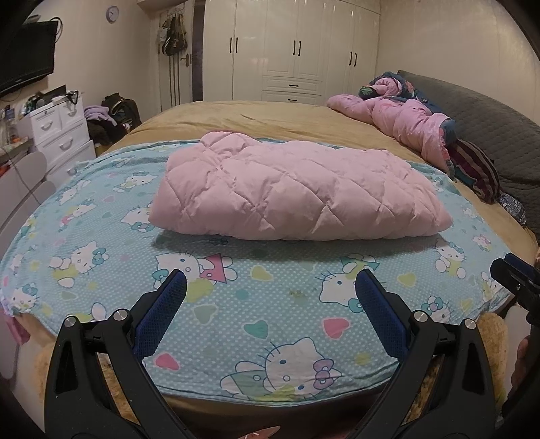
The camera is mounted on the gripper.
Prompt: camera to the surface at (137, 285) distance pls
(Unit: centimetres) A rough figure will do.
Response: 23

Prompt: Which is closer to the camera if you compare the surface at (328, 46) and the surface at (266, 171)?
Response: surface at (266, 171)

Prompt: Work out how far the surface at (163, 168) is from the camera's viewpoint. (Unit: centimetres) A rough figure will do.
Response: 51

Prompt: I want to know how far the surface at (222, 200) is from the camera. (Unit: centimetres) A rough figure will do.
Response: 27

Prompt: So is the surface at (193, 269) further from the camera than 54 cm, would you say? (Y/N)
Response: N

